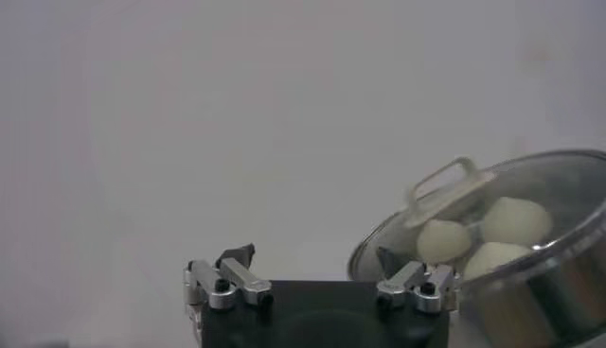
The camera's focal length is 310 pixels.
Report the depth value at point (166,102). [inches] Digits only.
22.1
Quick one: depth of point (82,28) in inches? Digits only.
21.5
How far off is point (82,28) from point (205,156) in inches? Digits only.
12.2
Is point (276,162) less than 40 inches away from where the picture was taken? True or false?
true
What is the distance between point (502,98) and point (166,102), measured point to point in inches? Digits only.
24.4
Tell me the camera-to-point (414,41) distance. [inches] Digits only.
22.3
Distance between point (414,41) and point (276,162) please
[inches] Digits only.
13.2
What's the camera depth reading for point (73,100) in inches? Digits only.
21.8
